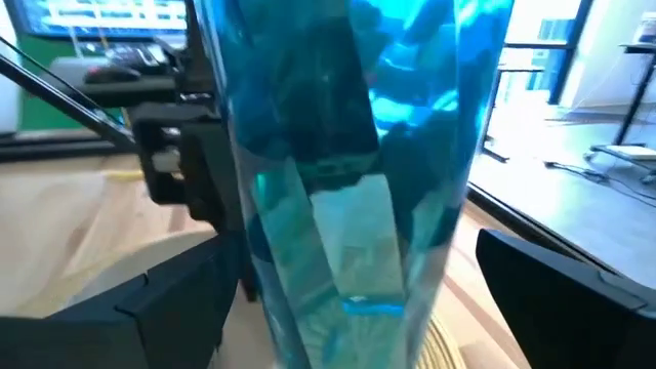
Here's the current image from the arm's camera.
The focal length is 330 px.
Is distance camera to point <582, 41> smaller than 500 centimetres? yes
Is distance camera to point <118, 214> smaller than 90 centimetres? yes
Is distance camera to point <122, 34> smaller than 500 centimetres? yes
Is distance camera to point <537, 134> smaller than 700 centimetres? yes
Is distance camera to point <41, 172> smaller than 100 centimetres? yes
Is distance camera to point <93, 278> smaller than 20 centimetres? no
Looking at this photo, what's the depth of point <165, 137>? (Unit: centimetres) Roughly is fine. 15 centimetres
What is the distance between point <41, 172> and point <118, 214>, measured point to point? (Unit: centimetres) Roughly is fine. 22 centimetres
